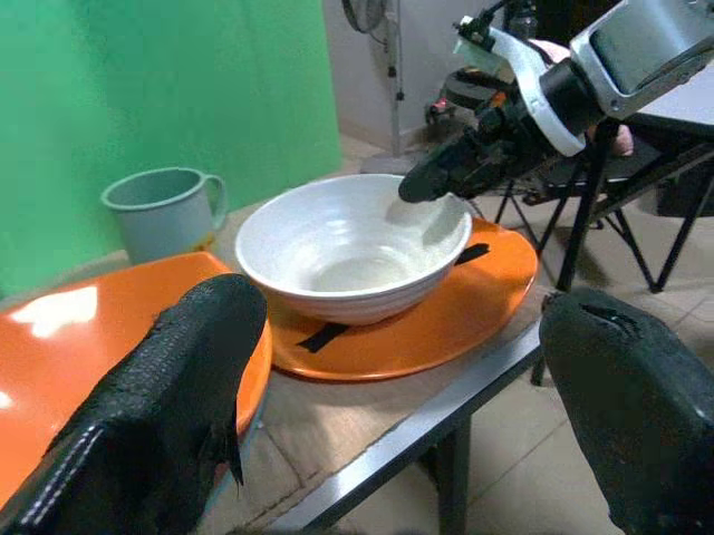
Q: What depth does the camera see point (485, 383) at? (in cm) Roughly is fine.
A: 30
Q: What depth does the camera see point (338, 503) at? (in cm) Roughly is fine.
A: 25
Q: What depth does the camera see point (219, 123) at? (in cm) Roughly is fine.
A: 47
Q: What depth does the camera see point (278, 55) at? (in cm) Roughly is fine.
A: 48
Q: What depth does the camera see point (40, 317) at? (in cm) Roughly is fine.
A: 29
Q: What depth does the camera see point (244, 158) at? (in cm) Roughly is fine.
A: 50
